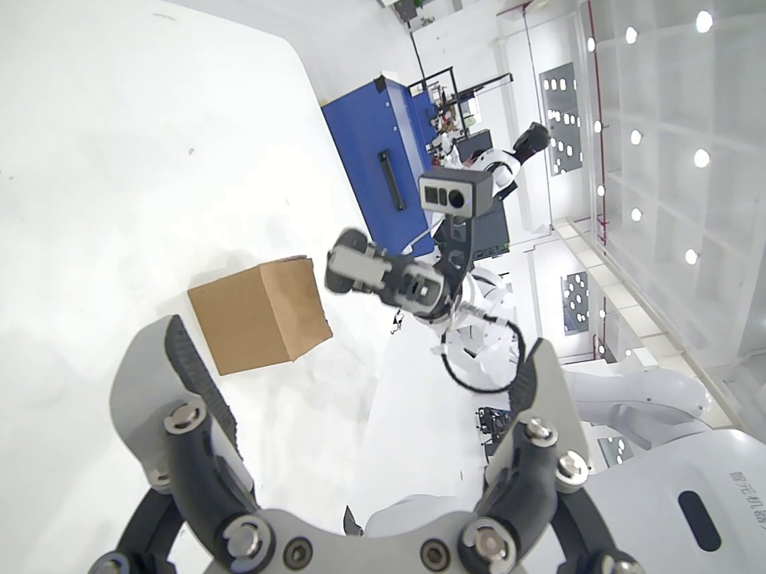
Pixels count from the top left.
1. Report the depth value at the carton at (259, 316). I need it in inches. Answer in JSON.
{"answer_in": 10.2}
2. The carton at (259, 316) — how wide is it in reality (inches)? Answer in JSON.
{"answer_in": 4.2}
